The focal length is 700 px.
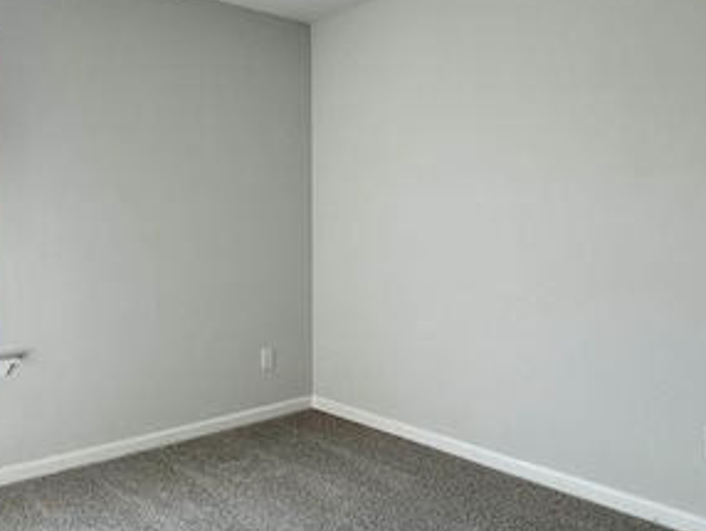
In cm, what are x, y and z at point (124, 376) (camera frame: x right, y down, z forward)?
(-120, 57, 364)

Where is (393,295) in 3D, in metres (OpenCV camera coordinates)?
(0.22, 0.16, 3.98)

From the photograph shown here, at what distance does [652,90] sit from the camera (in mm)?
2840

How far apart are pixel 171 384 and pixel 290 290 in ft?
3.13

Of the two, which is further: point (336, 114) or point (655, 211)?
point (336, 114)

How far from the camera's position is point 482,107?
345 centimetres

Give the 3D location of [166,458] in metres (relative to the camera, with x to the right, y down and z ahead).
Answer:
(-0.97, 0.98, 3.61)

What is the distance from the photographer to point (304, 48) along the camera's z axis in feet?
14.3

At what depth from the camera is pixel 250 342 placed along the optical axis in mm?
4194

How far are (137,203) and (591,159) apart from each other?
2.25 meters

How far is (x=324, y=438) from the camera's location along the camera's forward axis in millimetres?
3943

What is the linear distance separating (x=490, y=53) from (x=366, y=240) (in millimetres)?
1292

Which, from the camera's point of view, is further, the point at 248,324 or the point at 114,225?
the point at 248,324

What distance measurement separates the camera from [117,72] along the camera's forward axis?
3.49m

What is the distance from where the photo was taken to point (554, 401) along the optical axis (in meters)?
3.27

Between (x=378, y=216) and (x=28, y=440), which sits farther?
(x=378, y=216)

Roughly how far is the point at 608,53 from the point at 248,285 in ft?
7.61

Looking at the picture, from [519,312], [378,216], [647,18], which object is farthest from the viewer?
[378,216]

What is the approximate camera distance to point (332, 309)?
14.4 ft

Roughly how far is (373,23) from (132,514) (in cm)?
284

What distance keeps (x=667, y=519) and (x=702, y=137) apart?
1.51 metres

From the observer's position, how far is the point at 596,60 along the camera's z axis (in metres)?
3.01

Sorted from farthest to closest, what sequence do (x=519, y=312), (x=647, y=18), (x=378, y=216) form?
1. (x=378, y=216)
2. (x=519, y=312)
3. (x=647, y=18)
